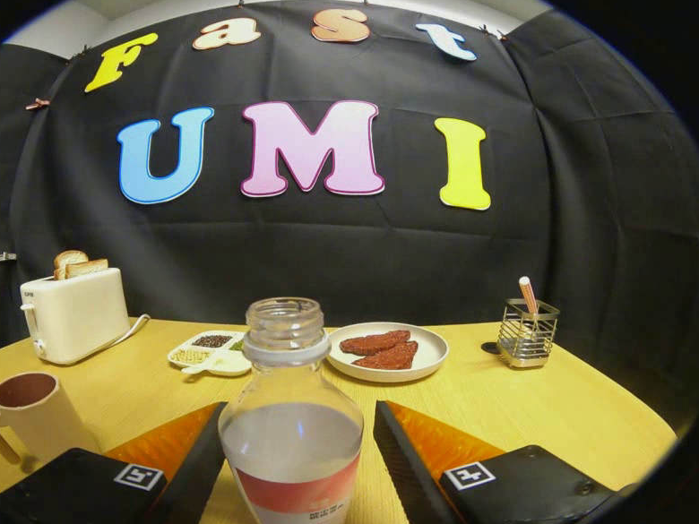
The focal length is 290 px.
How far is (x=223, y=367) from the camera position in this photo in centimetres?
35.1

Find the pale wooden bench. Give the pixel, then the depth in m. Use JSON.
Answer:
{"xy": [535, 408], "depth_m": 0.253}

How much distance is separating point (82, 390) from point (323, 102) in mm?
864

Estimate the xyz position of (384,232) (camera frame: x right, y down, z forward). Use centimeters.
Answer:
(8.6, -8.2, 70.1)

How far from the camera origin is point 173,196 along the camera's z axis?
643 millimetres

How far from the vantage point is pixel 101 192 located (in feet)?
2.014

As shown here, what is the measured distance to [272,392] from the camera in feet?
0.311

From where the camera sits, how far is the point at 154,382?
301 mm

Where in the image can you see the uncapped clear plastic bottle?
(291, 428)

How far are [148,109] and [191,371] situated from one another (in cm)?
85.5

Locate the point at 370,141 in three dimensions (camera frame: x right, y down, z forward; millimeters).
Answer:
(61, -347, 684)

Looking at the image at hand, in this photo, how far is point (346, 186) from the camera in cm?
68.4

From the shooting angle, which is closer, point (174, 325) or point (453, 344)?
point (453, 344)

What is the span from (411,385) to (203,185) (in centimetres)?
67.6

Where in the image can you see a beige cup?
[34,414]

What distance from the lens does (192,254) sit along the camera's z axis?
660 mm

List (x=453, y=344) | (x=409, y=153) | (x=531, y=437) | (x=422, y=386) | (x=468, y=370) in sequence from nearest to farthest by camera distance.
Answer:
(x=531, y=437) → (x=422, y=386) → (x=468, y=370) → (x=453, y=344) → (x=409, y=153)

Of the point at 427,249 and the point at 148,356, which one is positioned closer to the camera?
the point at 148,356

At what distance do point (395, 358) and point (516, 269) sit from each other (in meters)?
0.555

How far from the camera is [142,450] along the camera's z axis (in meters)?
0.067
